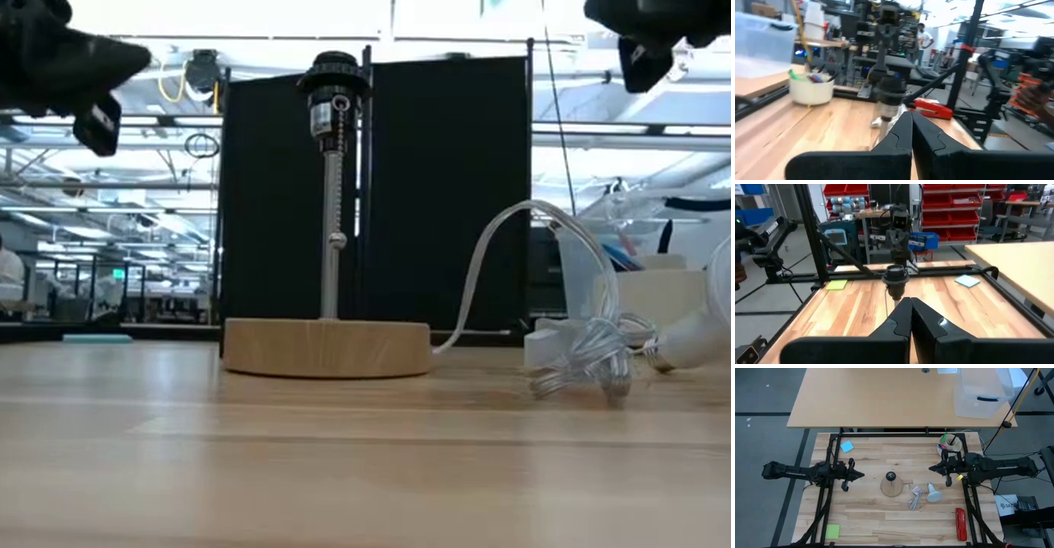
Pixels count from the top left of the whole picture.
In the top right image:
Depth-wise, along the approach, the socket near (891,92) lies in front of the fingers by 13.7 cm.
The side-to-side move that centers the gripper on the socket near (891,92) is 1.7 cm to the left.
